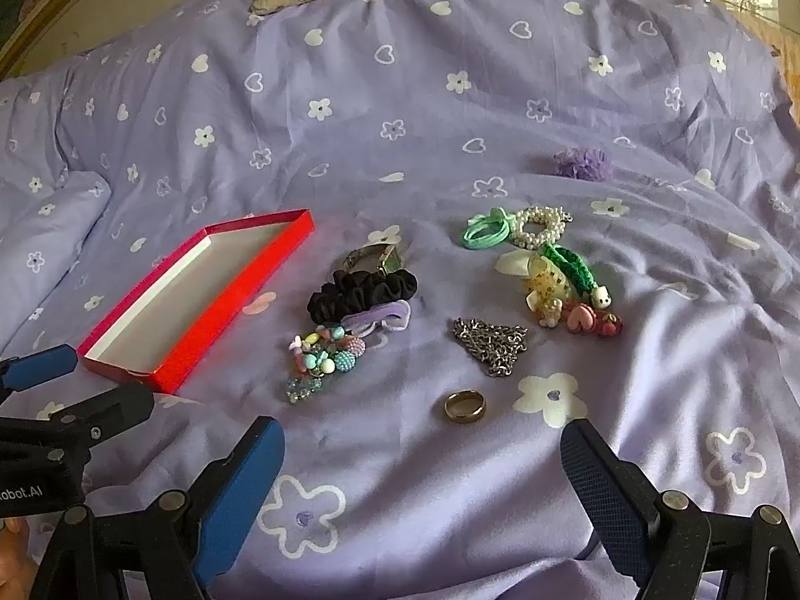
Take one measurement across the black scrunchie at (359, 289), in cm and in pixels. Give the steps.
Physical span ≈ 8.9 cm
Edges: (306, 307), (411, 273)
Apparent span = √((411 - 306)² + (307 - 273)²) = 110 px
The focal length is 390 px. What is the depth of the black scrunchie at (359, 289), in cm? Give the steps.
Distance from the camera = focal length · physical span / apparent span = 390 · 8.9 / 110 = 31.6 cm
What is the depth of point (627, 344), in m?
0.207
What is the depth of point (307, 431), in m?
0.204
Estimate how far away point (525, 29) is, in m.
0.500
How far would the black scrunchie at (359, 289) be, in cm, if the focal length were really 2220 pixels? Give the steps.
Distance from the camera = focal length · physical span / apparent span = 2220 · 8.9 / 110 = 179.6 cm
